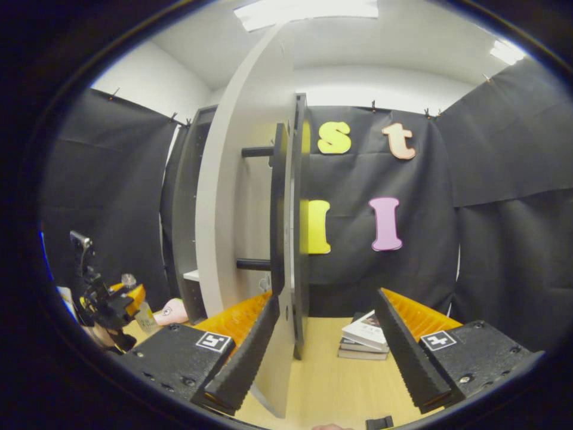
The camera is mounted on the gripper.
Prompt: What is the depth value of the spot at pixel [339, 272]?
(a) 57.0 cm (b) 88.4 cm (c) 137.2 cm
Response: (b) 88.4 cm

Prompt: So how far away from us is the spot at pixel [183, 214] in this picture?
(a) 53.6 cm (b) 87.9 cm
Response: (a) 53.6 cm

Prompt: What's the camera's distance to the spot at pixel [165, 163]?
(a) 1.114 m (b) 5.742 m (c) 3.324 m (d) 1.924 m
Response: (a) 1.114 m

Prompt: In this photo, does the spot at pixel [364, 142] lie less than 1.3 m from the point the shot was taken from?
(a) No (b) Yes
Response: (b) Yes

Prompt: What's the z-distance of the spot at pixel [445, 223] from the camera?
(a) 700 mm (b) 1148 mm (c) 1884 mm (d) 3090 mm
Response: (a) 700 mm

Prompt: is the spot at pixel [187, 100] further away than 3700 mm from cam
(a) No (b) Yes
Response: (a) No

